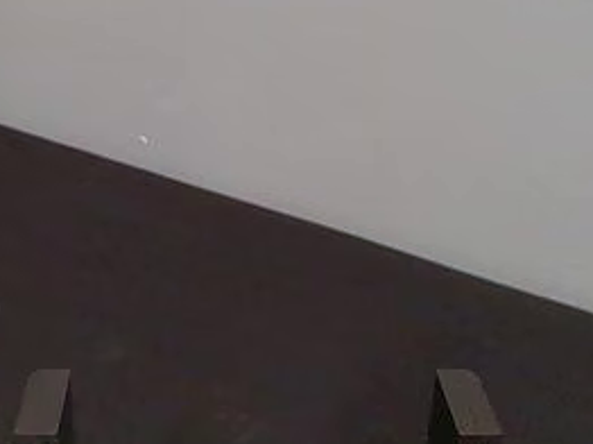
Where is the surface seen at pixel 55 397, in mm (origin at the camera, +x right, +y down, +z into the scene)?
(-46, 33, 171)

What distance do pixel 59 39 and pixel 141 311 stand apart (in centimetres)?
17.0

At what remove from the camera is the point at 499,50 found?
385mm

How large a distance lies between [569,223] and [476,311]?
5.8 cm

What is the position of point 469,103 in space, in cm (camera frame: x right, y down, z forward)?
(7.6, -5.3, 40.0)

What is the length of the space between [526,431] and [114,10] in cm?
27.2

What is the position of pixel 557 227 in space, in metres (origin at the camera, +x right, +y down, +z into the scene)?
(0.117, 0.002, 0.413)

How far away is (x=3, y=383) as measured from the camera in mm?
331

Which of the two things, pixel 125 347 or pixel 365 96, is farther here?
pixel 365 96

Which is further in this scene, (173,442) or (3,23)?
(3,23)

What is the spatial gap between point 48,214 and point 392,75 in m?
0.18

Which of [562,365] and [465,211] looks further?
[465,211]

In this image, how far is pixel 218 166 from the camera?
462 millimetres

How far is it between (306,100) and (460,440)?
0.28 metres

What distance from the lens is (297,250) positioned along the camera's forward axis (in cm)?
43.2

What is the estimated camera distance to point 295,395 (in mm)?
349

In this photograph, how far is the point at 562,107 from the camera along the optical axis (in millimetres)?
387

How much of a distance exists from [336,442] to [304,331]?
0.06 m

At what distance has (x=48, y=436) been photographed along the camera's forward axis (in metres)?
0.16

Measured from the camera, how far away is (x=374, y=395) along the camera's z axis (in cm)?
35.4

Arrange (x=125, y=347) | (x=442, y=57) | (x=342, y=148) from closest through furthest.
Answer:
(x=125, y=347)
(x=442, y=57)
(x=342, y=148)

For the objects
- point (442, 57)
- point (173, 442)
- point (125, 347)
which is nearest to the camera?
point (173, 442)

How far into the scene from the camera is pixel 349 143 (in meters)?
0.43
